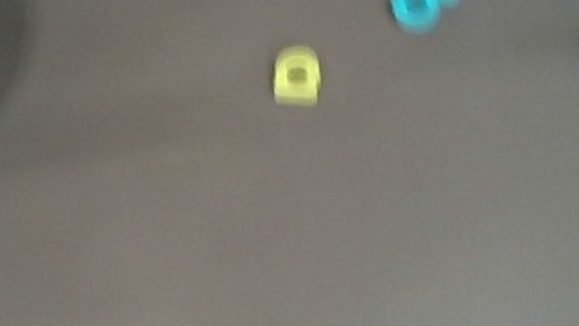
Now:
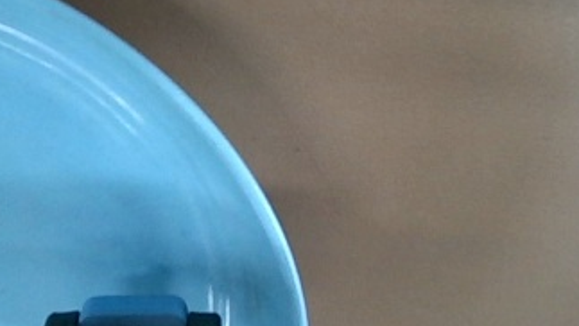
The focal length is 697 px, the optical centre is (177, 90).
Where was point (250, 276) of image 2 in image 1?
out of view
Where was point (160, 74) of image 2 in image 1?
out of view
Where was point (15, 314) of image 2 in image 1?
out of view
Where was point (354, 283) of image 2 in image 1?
out of view
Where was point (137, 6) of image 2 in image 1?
out of view
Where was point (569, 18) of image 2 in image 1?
out of view
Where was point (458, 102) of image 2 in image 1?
out of view
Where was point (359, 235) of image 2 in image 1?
out of view
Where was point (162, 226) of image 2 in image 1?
out of view
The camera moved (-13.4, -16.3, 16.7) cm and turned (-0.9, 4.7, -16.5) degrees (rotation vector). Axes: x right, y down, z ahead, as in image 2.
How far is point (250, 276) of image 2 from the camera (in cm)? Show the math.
In image 1: out of view, so can't triangulate
Estimated depth ≈ 15.7 cm
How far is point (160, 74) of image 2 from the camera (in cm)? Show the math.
In image 1: out of view, so can't triangulate
Estimated depth ≈ 12.7 cm
